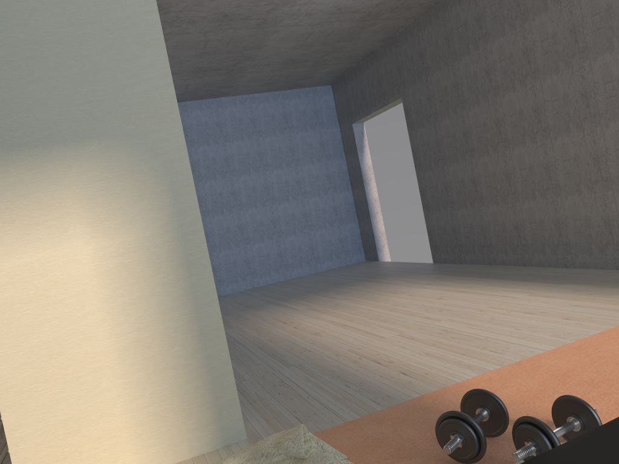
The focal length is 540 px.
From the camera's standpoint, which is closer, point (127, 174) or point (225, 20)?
point (127, 174)

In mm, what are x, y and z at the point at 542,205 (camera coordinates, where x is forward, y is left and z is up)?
(4753, -2066, 238)

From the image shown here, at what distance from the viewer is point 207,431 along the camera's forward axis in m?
2.26

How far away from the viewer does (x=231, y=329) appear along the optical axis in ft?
16.1

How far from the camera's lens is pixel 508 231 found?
5.23m

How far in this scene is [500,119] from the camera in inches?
198

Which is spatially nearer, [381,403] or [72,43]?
[72,43]

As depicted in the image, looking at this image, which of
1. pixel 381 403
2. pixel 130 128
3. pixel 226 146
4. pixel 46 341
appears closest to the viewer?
pixel 46 341

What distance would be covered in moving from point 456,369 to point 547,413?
2.27 ft

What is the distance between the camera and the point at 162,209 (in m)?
2.23

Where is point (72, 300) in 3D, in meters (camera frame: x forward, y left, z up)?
(2.10, 0.93, -0.27)

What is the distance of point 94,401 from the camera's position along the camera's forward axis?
2119 mm

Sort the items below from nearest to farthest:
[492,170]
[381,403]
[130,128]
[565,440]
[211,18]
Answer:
[565,440] → [130,128] → [381,403] → [211,18] → [492,170]

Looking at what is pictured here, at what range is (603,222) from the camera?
4.20 m

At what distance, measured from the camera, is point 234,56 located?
5939mm

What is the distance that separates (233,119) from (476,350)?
18.7 ft

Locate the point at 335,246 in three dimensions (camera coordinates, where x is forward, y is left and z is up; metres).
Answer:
(8.19, -0.39, -0.23)

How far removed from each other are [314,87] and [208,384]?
6551mm

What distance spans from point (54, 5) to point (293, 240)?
598cm

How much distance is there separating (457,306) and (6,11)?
331cm

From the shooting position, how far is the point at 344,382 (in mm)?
2812

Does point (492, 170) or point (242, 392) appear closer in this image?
point (242, 392)

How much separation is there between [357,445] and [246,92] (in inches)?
250
